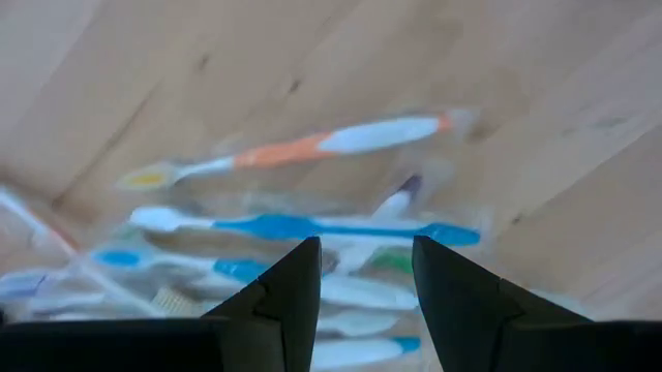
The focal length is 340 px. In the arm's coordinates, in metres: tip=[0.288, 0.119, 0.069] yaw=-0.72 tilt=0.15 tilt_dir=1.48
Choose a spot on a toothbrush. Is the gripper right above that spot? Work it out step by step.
Toothbrush: pixel (362, 138)
Spot straight below the gripper: (365, 192)
Offset right in the picture: about -0.002 m
Offset up in the picture: about 0.029 m
Picture right, in the arm's axes = (cos(yaw), sin(yaw)) = (cos(-0.72), sin(-0.72)) = (0.752, -0.659)
Picture up, in the arm's axes = (-sin(yaw), cos(yaw)) = (0.659, 0.752)
Move = offset right * picture right + offset up * picture up = -0.002 * (0.752, -0.659) + 0.029 * (0.659, 0.752) = (0.018, 0.023) m
New position = tip + move = (0.288, 0.119) + (0.018, 0.023) = (0.306, 0.142) m
Length of the move = sqrt(0.018^2 + 0.023^2) = 0.029 m
Lined up (within 0.02 m)? 0.029 >= 0.02, so no
